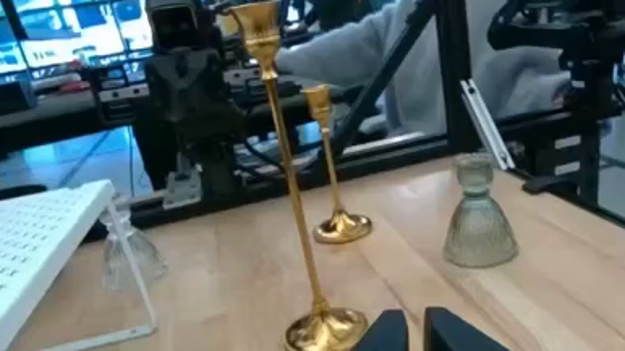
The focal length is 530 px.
The sideways and vertical offset from the gripper's axis to the gold holder at <321, 335> is 4.1 centimetres left and 15.1 centimetres down.
Projected onto the approach axis, the distance from the fingertips to the gold holder at <321, 335> comes to 24.9 centimetres.
